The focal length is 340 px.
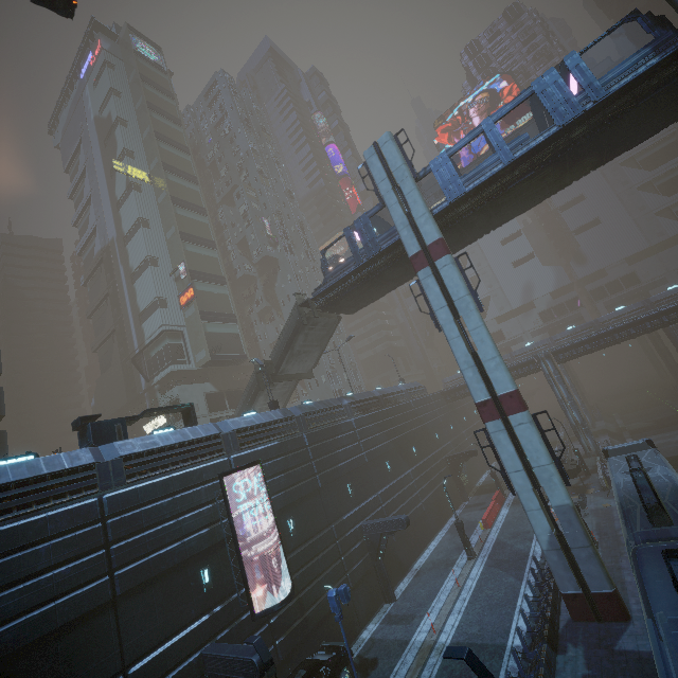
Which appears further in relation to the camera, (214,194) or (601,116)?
(214,194)

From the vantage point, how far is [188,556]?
1476 cm

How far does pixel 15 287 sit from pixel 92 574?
320ft

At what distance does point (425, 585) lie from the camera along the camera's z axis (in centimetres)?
2275

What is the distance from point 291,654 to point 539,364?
119 ft

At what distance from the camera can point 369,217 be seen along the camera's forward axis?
23.2 metres

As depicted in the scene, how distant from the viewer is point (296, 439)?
73.6 feet

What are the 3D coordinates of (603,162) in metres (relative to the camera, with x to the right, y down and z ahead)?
(15.07, -10.06, 19.33)

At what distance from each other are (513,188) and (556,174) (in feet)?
8.72

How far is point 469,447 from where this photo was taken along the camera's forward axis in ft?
148

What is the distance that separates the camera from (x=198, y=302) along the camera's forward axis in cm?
4288

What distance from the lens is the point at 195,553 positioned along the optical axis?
1503cm

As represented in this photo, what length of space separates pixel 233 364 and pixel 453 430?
30.2 m

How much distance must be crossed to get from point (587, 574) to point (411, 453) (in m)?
18.9

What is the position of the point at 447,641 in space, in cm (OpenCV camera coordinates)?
(538, 1497, 1678)

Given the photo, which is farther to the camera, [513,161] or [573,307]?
[573,307]

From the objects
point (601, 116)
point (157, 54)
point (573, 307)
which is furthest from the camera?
point (573, 307)

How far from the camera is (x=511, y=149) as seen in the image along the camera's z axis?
1812 cm

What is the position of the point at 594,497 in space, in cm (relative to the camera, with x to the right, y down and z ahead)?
(2011, 1245, 2664)

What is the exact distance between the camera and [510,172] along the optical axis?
59.8 feet

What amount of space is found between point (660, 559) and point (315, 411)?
63.2ft

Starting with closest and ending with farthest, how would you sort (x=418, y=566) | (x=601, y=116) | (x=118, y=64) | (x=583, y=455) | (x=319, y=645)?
(x=601, y=116) < (x=319, y=645) < (x=418, y=566) < (x=583, y=455) < (x=118, y=64)

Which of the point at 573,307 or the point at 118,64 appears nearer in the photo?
the point at 118,64
